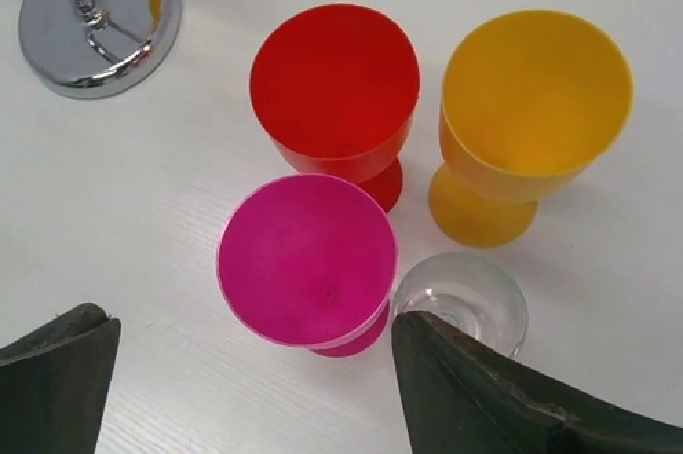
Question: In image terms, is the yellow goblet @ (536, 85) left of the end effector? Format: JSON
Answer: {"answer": false}

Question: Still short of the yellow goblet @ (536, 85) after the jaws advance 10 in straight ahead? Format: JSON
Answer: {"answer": false}

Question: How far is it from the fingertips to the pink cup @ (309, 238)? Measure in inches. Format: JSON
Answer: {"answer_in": 8}

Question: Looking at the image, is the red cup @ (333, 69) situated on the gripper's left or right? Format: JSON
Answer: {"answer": "right"}

